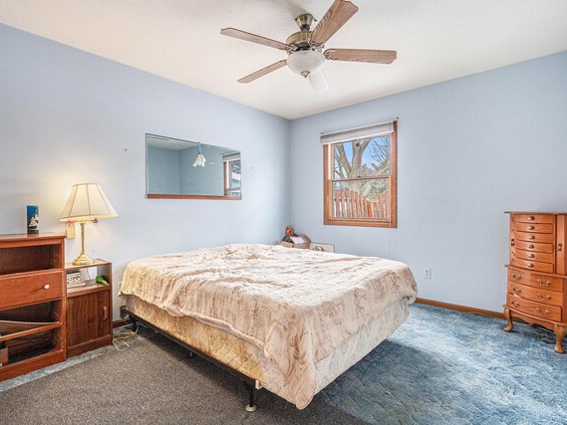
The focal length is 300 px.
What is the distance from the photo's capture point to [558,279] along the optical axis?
2.49m

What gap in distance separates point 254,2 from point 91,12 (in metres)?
1.26

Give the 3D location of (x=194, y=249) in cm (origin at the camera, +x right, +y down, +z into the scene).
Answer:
(-110, 46, 369)

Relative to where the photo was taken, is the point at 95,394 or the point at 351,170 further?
the point at 351,170

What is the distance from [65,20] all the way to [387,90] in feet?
11.1

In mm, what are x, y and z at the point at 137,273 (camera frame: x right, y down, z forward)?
(-1350, 560, 2736)

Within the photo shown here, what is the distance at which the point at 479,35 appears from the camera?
2560 mm

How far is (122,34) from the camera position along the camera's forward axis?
2537mm

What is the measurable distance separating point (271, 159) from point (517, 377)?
386 centimetres

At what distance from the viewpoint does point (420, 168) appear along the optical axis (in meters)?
3.78

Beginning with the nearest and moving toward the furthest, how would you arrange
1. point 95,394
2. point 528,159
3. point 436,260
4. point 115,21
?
point 95,394
point 115,21
point 528,159
point 436,260

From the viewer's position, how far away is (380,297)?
218 cm

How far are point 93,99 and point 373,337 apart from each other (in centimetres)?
330

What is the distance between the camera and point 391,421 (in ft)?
5.45

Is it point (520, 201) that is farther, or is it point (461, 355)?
point (520, 201)

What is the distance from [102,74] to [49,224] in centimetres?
153

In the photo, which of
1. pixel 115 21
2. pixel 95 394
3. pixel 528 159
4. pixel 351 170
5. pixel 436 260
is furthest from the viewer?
pixel 351 170

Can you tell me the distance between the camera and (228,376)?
212 centimetres

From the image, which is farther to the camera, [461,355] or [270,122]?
[270,122]

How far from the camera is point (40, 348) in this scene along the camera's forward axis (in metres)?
2.44

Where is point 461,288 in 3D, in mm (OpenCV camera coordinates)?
(2074, 881, 3459)

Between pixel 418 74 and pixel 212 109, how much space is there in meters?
2.52

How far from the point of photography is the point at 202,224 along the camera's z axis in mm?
3809
